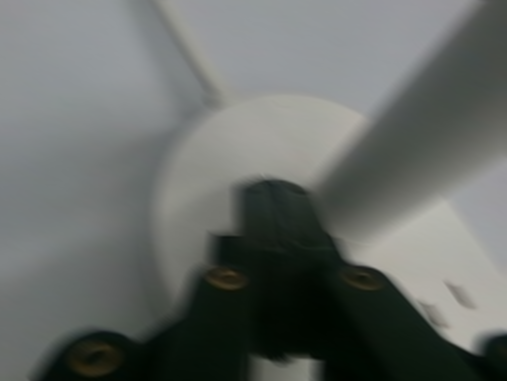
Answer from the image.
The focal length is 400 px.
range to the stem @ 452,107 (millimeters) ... 66
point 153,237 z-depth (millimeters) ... 108
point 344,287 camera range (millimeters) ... 70
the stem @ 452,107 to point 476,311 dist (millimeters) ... 84
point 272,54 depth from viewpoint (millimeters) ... 192
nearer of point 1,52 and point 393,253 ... point 393,253
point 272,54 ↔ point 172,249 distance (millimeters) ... 123
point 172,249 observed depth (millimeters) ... 104
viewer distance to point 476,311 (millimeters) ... 124
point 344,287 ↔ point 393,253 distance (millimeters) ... 59
